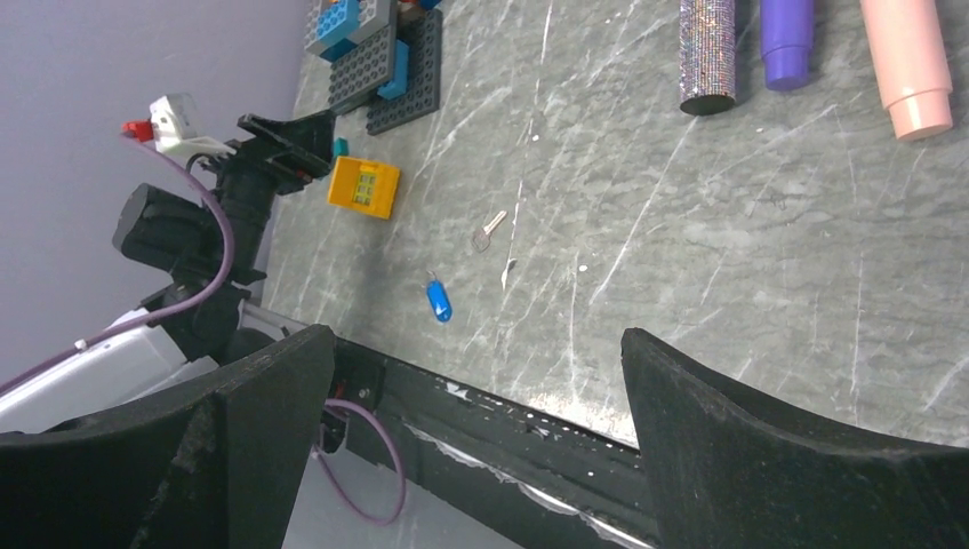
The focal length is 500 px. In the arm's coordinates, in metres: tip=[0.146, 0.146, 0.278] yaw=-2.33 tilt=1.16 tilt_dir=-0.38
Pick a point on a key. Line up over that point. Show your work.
Key: pixel (482, 235)
Where the gripper would land: (734, 341)
Gap right in the image ≈ -0.238 m
Gap up in the image ≈ 0.112 m
Image right, in the arm's axes = (cos(yaw), sin(yaw)) = (cos(-2.33), sin(-2.33)) = (-0.688, -0.725)
Image up, in the arm's axes = (-sin(yaw), cos(yaw)) = (0.725, -0.688)
Move = gap right × image right + gap up × image up = -0.238 × (-0.688, -0.725) + 0.112 × (0.725, -0.688) = (0.245, 0.095) m
New position = tip + move = (0.146, 0.146) + (0.245, 0.095) = (0.391, 0.241) m
Length of the move = √(0.245² + 0.095²) = 0.263 m
Lined up to begin with (within 0.02 m)? 0.263 ≥ 0.02, so no
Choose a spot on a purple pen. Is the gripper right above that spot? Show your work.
Purple pen: pixel (778, 69)
Where the gripper would land: (734, 341)
Gap right in the image ≈ 0.047 m
Gap up in the image ≈ 0.181 m
Image right, in the arm's axes = (cos(yaw), sin(yaw)) = (cos(-2.33), sin(-2.33)) = (-0.688, -0.725)
Image up, in the arm's axes = (-sin(yaw), cos(yaw)) = (0.725, -0.688)
Move = gap right × image right + gap up × image up = 0.047 × (-0.688, -0.725) + 0.181 × (0.725, -0.688) = (0.099, -0.159) m
New position = tip + move = (0.146, 0.146) + (0.099, -0.159) = (0.245, -0.013) m
Length of the move = √(0.099² + (-0.159)²) = 0.187 m
Lined up (within 0.02 m)? 0.187 ≥ 0.02, so no
